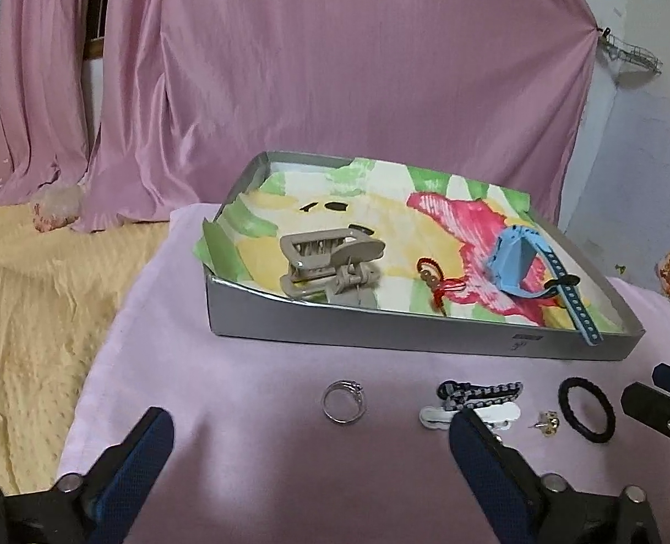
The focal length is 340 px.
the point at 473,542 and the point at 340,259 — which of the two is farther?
the point at 340,259

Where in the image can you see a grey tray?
(372, 326)

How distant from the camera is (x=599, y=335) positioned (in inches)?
6.76

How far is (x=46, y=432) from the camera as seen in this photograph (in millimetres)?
274

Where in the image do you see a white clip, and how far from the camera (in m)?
(435, 416), 0.150 m

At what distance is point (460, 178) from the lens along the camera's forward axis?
38.2 centimetres

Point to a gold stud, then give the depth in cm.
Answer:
(548, 420), 14.8 cm

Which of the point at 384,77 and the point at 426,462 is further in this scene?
the point at 384,77

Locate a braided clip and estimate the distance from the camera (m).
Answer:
(479, 391), 0.156 m

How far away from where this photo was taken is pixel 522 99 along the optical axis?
0.881 m

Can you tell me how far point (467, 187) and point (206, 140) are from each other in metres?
0.679

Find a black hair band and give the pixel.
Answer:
(586, 407)

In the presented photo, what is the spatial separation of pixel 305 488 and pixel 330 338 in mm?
79

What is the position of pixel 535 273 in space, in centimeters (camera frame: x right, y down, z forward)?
(20.4, -0.5, 30.3)

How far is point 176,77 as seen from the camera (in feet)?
2.343

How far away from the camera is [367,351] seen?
0.180 metres

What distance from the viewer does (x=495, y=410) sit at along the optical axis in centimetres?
15.2

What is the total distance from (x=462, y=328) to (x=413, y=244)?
133 mm

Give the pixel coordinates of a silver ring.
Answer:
[343, 401]

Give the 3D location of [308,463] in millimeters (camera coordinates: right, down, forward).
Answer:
(-10, 78, 122)

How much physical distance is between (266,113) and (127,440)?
916 mm

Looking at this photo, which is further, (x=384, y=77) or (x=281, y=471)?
(x=384, y=77)

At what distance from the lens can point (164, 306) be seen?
18.0 cm
